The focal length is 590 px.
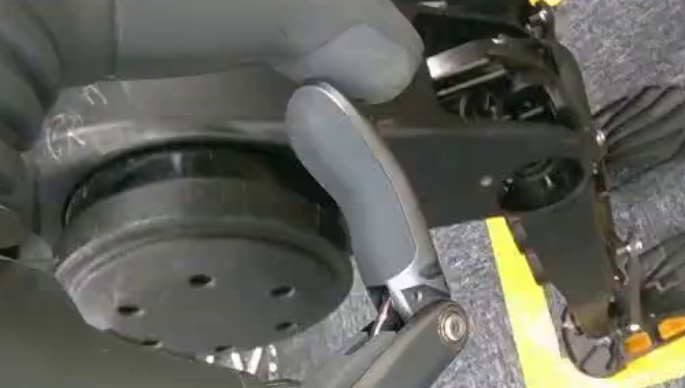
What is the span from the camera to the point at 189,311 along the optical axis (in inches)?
9.55

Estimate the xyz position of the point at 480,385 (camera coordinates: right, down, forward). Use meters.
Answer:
(0.186, 0.259, 0.766)

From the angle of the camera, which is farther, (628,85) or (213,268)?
(628,85)

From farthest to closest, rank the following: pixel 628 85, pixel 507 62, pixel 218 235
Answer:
pixel 628 85 → pixel 507 62 → pixel 218 235

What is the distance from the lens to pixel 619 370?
60.6 cm

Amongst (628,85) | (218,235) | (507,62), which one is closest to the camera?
(218,235)

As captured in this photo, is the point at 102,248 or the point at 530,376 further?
the point at 530,376

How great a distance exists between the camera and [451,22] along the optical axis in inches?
11.91

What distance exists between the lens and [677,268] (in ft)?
1.849

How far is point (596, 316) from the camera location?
51.4 centimetres

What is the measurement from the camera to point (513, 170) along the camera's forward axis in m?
0.284

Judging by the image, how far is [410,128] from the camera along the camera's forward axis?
0.251 meters

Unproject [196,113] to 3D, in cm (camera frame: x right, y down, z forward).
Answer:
(-5.3, -2.9, 23.2)

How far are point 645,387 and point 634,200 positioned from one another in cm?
21.0

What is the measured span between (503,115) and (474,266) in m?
0.566

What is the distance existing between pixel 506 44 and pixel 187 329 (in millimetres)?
194

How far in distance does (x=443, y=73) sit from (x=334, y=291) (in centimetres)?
11.2

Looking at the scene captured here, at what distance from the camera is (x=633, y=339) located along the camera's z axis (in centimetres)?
57.2

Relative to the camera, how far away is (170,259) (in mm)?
216

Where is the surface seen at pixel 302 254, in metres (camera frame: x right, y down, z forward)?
(-0.015, 0.023, 0.229)

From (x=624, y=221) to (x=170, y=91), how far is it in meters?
0.569

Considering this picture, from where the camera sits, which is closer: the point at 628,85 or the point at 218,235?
the point at 218,235

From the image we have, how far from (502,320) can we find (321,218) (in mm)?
597
